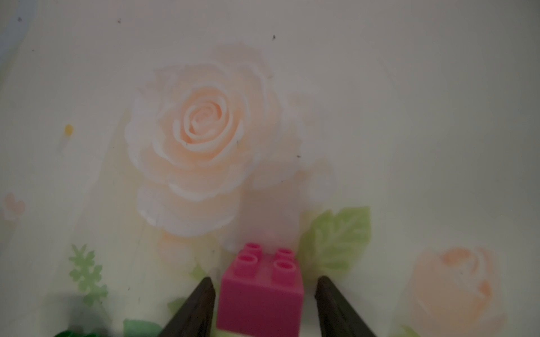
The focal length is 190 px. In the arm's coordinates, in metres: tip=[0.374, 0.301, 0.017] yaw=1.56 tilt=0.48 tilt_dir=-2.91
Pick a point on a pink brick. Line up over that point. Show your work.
Pink brick: at (261, 294)
Spot straight below the gripper: (266, 283)
Error right in the picture ≈ 0.001 m
Error up in the picture ≈ 0.007 m (measured in the arm's xy plane; from this camera angle, the point appears below the landing spot)
Picture right, in the arm's axes = (cos(yaw), sin(yaw)) = (cos(1.56), sin(1.56)) = (0.011, 1.000)
Picture up, in the arm's axes = (-sin(yaw), cos(yaw)) = (-1.000, 0.011)
Move = error right × picture right + error up × picture up = 0.001 × (0.011, 1.000) + 0.007 × (-1.000, 0.011) = (-0.007, 0.001) m
Target = tip + move = (0.374, 0.301) + (-0.007, 0.001) = (0.367, 0.302) m
Length of the move = √((-0.007)² + 0.001²) = 0.007 m
Lined up to begin with (within 0.02 m)? 0.007 < 0.02, so yes
